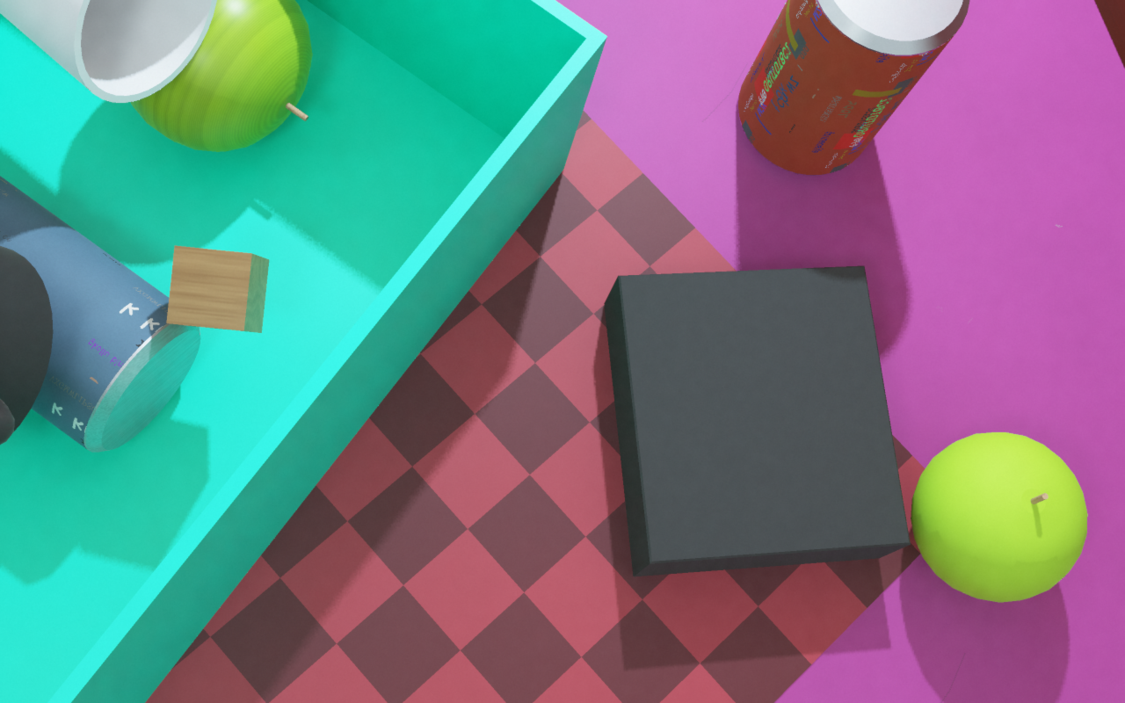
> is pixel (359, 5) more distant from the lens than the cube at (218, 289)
Yes.
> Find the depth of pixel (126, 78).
~531 millimeters.
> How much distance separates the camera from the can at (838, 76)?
~569 millimeters.
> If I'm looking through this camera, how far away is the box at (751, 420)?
~577 millimeters.
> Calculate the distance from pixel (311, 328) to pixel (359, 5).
~146 millimeters.
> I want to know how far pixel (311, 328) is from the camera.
~599 millimeters.
